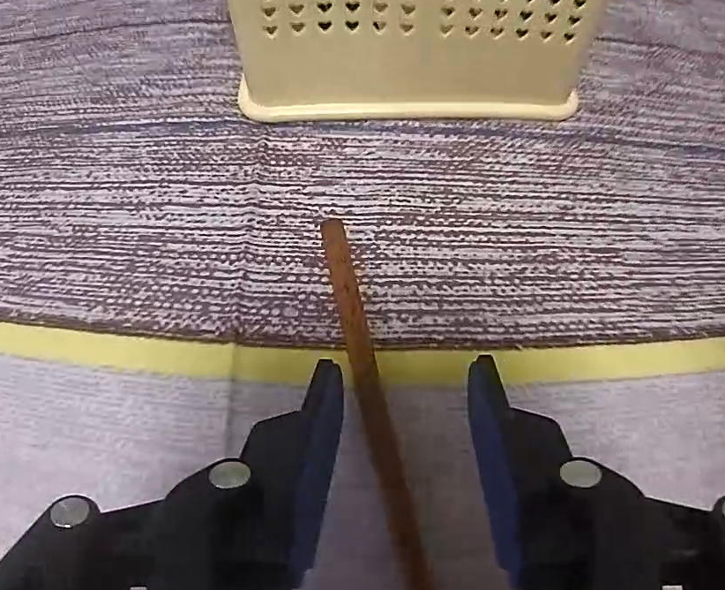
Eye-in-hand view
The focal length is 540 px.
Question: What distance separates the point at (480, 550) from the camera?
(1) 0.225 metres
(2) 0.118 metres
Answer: 2

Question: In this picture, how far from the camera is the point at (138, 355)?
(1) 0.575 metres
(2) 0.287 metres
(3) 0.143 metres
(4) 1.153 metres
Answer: 3

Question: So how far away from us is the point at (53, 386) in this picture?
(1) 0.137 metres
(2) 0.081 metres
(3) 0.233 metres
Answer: 1

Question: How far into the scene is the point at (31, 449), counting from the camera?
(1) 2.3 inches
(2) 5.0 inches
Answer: 2

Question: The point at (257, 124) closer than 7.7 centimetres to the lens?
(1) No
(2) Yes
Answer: 1

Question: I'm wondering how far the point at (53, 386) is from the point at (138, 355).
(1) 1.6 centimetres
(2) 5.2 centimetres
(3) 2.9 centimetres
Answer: 3

